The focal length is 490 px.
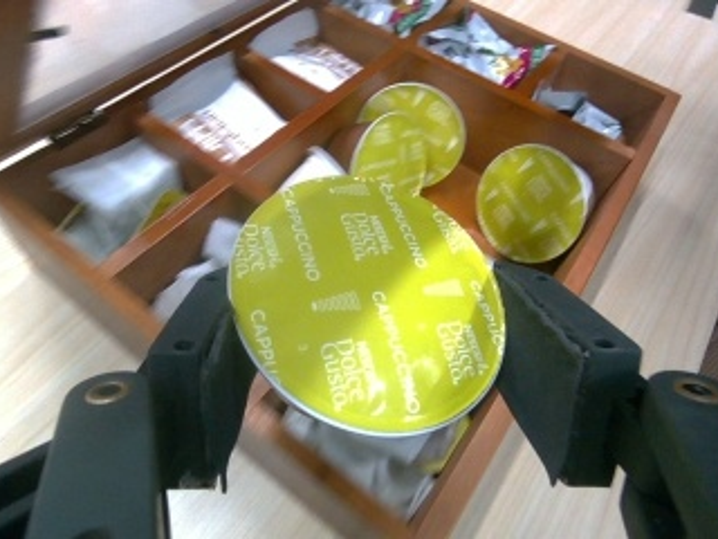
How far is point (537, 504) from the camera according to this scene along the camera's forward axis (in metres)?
0.186

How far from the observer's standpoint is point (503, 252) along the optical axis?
237 mm

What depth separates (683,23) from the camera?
414mm

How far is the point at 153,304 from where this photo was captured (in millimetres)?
171

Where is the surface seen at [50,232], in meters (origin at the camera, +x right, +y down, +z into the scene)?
(-0.105, -0.013, 0.158)

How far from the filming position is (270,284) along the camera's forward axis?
7.9cm

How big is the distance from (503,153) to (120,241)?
6.77 inches

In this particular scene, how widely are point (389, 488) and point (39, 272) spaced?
17.5 cm

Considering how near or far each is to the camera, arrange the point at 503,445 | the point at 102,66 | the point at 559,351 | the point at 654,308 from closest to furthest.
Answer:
the point at 559,351
the point at 102,66
the point at 503,445
the point at 654,308

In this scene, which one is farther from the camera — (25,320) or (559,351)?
(25,320)

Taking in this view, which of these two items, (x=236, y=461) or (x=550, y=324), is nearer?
(x=550, y=324)

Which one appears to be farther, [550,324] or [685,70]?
[685,70]

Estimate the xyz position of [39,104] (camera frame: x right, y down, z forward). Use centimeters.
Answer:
(-11.1, -5.7, 16.0)

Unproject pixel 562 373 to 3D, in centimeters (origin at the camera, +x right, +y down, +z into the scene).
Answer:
(2.9, 1.5, 7.1)

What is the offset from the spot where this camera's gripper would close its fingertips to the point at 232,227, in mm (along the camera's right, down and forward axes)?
(-50, -23, 67)

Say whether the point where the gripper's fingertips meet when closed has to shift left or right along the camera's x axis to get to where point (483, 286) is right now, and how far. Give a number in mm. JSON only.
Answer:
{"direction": "right", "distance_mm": 20}

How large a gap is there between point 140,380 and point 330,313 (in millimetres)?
29

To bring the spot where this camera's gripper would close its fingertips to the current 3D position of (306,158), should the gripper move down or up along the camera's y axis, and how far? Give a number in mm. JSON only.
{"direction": "up", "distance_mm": 57}

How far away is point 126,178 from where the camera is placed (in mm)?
184

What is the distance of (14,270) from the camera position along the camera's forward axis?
206mm

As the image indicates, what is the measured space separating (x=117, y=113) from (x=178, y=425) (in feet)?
0.567

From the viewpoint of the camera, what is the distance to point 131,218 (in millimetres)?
178

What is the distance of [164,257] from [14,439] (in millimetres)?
89

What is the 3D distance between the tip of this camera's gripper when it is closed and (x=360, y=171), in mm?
106

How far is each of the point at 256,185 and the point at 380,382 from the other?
0.422 feet

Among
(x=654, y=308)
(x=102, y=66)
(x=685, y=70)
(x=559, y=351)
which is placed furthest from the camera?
(x=685, y=70)

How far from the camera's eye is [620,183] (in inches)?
8.37
